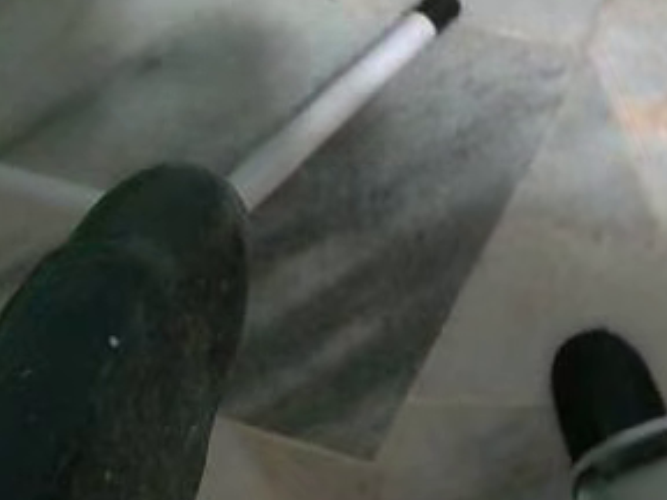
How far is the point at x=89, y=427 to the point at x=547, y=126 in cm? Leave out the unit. 61.0
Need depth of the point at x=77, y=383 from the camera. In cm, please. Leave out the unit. 6.8
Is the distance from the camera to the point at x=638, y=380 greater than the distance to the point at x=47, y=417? Yes.
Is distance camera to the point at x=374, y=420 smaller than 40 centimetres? No.
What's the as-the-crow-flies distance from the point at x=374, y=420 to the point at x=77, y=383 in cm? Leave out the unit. 62.4
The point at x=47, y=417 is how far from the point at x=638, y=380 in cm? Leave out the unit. 59.4
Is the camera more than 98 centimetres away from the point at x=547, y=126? No.
